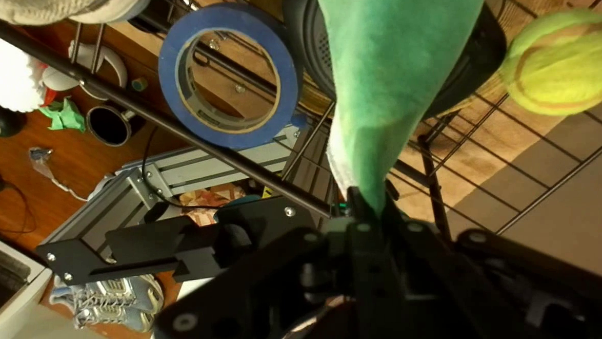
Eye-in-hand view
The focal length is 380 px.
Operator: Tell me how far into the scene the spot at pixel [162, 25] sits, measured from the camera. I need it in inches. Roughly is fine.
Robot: 22 in
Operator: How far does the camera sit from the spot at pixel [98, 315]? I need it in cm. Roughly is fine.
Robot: 95 cm
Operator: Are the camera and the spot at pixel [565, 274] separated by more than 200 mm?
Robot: Nope
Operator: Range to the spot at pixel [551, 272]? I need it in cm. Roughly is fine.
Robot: 10 cm
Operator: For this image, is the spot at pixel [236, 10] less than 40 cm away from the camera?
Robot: Yep
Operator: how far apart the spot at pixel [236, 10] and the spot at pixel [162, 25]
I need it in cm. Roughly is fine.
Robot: 35 cm
